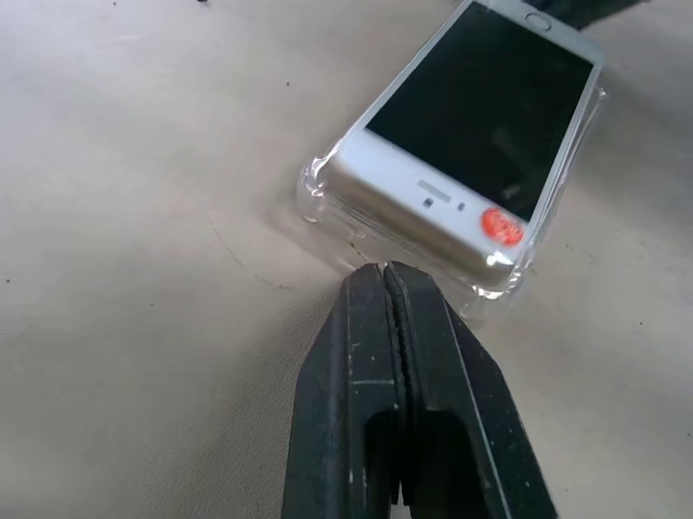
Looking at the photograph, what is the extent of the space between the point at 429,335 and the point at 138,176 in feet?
0.28

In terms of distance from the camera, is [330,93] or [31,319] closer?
[31,319]

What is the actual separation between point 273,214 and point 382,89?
0.06 meters

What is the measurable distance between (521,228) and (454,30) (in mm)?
82

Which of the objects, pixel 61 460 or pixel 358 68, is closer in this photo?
pixel 61 460

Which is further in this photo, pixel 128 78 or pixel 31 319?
pixel 128 78

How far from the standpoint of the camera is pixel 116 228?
0.10m

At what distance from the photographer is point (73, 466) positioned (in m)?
0.08

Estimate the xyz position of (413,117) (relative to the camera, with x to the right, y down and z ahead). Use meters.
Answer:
(0.019, -0.041, 0.123)

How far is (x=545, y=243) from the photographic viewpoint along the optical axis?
4.76 inches

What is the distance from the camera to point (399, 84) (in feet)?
0.43

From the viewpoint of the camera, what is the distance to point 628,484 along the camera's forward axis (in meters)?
0.09

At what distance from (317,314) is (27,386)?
0.06 meters

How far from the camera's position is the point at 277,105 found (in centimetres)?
12.8

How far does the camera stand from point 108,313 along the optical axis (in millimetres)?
89

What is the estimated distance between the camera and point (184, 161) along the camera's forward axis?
11.4 centimetres

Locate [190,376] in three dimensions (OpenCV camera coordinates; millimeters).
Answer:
(-32, 24, 88)

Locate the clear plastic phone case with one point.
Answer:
(326, 211)
